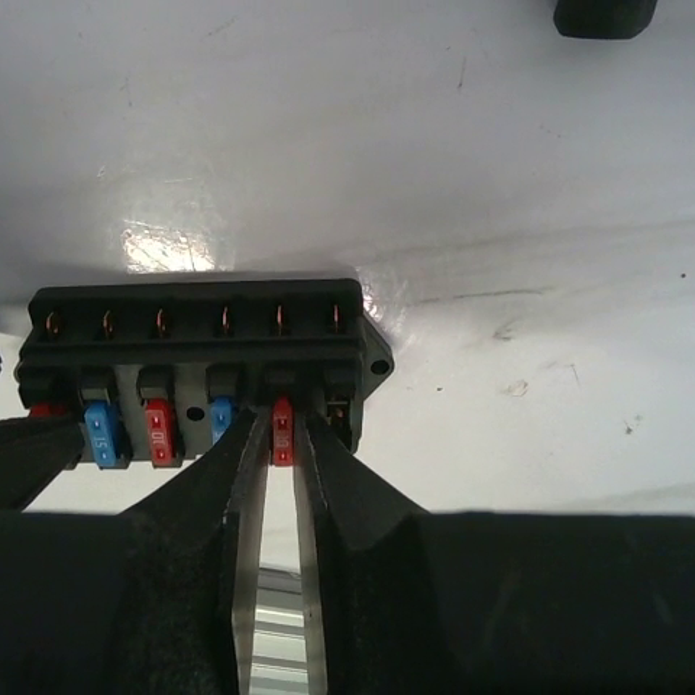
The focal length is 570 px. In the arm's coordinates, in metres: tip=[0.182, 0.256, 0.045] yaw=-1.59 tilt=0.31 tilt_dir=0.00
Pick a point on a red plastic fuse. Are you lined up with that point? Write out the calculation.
Red plastic fuse: at (281, 419)
Going straight down, the gripper lands at: (269, 420)
Offset right in the image: about 0.003 m
Offset up in the image: about 0.000 m
Image right, in the arm's axes = (cos(yaw), sin(yaw)) = (cos(-1.59), sin(-1.59)) = (-0.019, -1.000)
Image up, in the arm's axes = (-sin(yaw), cos(yaw)) = (1.000, -0.019)
Move = offset right * image right + offset up * image up = 0.003 * (-0.019, -1.000) + 0.000 * (1.000, -0.019) = (0.000, -0.003) m
New position = tip + move = (0.182, 0.256) + (0.000, -0.003) = (0.182, 0.253) m
Length of the move = sqrt(0.000^2 + (-0.003)^2) = 0.003 m
Lined up (within 0.02 m)? 0.003 < 0.02, so yes
